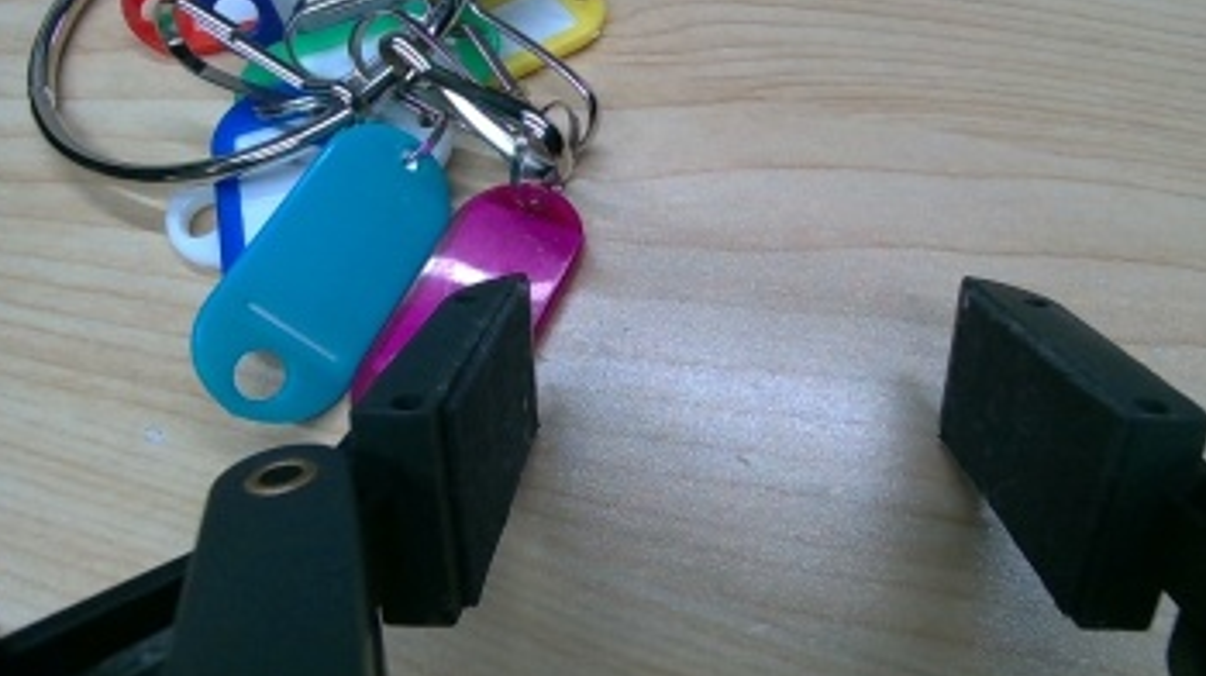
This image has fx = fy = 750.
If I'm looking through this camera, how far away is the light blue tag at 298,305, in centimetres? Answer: 10.3 centimetres
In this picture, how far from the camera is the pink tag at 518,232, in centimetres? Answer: 11.7 centimetres
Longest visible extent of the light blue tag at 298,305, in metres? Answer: 0.047 metres
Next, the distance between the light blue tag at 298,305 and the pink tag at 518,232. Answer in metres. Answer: 0.033 metres
